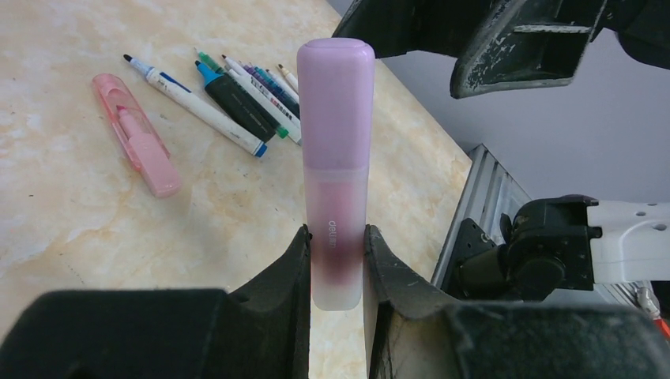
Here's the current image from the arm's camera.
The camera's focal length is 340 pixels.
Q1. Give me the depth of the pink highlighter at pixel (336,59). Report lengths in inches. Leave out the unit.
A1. 3.9

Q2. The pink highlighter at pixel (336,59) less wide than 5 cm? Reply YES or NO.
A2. YES.

